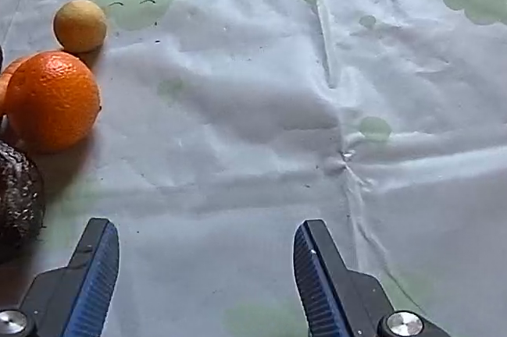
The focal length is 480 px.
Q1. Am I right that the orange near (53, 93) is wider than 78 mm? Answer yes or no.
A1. No

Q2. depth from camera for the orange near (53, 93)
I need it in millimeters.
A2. 172

